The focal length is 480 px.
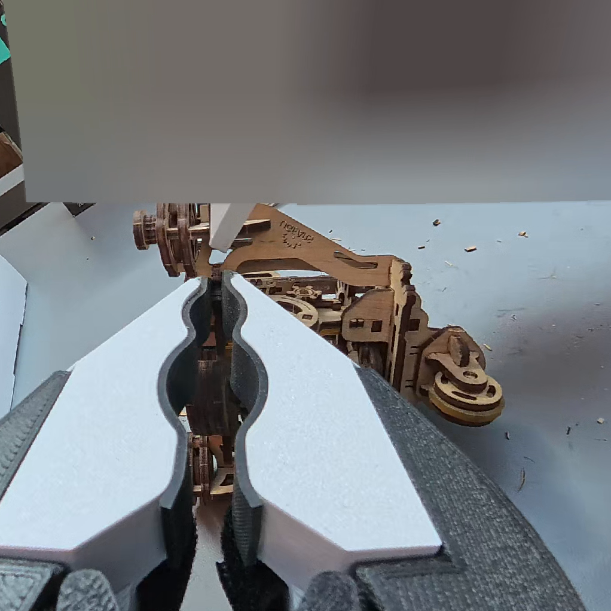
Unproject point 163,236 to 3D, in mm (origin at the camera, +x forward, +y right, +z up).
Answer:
(148, -47, 21)

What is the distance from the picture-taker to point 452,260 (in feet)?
0.817

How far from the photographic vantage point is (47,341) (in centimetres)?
30.6

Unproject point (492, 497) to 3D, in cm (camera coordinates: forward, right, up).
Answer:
(7.6, 2.6, -2.9)

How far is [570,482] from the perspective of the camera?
17.0cm

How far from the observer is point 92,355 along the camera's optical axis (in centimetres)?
9.4

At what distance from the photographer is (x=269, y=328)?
0.355 ft

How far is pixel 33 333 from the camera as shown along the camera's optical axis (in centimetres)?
31.9

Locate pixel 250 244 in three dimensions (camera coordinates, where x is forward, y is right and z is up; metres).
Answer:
(0.159, -0.020, 0.019)

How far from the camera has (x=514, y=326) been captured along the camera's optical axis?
215 mm

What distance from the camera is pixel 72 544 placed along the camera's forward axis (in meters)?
0.059

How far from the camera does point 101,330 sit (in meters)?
0.297
